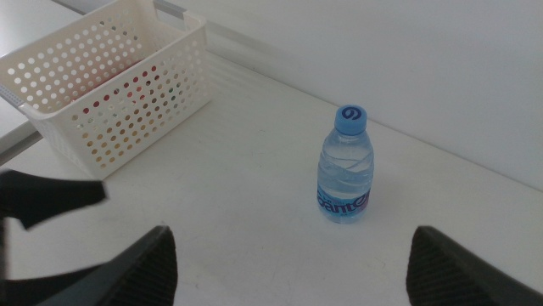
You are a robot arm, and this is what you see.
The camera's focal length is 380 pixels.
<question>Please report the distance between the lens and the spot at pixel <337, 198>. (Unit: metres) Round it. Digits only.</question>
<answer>0.45</answer>
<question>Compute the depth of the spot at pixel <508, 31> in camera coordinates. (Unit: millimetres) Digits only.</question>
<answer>410</answer>
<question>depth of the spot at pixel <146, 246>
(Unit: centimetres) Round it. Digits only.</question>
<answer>10</answer>
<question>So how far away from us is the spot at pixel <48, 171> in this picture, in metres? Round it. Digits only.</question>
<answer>0.58</answer>
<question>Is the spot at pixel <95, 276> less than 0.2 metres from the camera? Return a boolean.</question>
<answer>true</answer>
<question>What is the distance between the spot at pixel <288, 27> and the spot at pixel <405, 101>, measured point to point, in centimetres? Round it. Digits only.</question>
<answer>21</answer>
